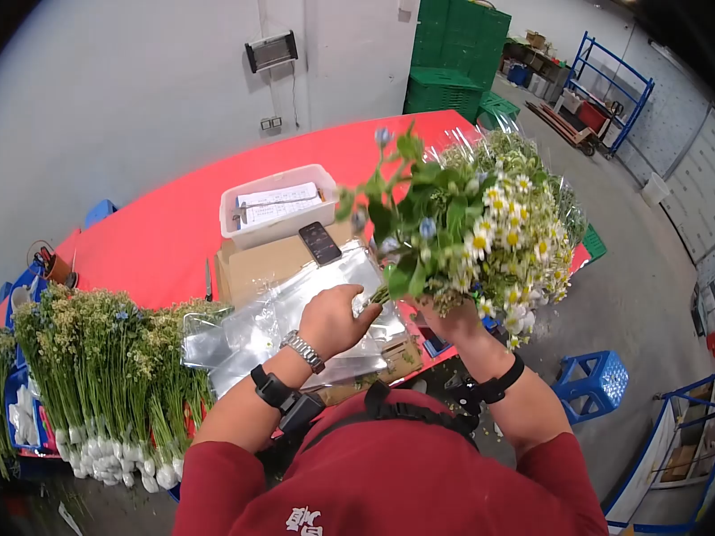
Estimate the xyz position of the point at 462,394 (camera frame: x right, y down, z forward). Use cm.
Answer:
(15.5, 18.5, 35.4)

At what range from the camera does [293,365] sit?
33.5cm

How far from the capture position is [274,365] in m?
0.34

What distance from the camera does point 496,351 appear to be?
316 millimetres

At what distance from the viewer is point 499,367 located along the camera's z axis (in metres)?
0.31

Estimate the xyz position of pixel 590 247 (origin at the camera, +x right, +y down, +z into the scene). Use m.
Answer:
(1.674, -0.171, 1.449)

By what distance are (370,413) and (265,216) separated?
0.76 meters

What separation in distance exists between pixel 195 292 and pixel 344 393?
0.60 m

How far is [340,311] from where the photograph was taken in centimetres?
37.9

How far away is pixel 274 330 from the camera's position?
677 mm

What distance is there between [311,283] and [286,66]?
72.99 inches

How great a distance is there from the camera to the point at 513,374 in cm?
30.6

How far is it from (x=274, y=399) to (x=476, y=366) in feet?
0.90

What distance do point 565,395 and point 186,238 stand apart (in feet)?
7.57

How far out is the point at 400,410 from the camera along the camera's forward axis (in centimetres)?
35.9

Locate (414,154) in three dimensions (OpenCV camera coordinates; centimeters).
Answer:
(3.5, -7.1, 15.9)

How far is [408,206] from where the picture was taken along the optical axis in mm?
231
